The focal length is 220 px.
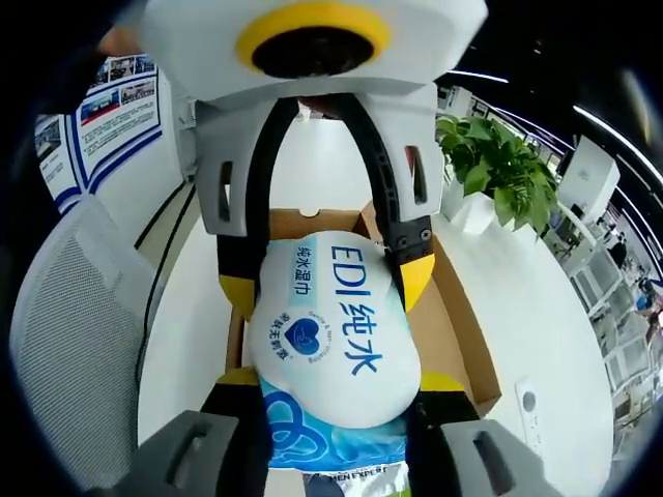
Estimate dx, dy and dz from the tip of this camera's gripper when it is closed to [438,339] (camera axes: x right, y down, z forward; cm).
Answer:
(12.6, 4.6, 14.6)

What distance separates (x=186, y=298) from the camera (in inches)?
10.70

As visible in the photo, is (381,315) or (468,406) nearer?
(468,406)

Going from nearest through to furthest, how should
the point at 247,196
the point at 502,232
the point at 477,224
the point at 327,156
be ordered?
the point at 247,196 → the point at 477,224 → the point at 502,232 → the point at 327,156

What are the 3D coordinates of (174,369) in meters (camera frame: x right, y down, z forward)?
(-0.215, 0.132, 0.199)

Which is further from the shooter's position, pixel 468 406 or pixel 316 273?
pixel 316 273

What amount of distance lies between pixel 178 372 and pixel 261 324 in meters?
0.234

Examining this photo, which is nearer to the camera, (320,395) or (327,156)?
(320,395)

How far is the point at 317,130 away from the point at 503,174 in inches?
36.25

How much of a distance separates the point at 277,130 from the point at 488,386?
0.341 meters

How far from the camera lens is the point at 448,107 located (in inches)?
174.34

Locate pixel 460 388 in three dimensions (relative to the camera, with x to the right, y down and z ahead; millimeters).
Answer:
(52, 53, 74)

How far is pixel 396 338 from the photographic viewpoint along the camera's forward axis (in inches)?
3.52

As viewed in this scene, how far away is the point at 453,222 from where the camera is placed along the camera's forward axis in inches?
20.10

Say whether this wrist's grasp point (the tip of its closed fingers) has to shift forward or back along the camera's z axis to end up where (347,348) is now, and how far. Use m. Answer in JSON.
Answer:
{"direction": "back", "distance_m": 0.046}

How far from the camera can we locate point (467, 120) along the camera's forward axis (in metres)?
0.350

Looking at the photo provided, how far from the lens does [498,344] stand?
29.4 cm

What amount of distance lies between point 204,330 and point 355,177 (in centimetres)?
55.1

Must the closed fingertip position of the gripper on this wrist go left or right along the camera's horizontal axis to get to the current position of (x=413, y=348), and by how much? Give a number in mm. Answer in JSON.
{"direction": "right", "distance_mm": 21}

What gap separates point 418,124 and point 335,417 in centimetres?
11.6

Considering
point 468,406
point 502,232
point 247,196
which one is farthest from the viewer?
point 502,232

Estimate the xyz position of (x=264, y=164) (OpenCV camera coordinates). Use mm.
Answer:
(-34, -46, 85)

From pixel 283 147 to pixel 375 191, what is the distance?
0.796m

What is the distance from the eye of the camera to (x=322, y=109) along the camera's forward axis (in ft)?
0.266

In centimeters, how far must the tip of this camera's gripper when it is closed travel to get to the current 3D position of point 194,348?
23.2

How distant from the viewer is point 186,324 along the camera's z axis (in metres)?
0.245

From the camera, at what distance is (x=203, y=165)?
0.074 meters
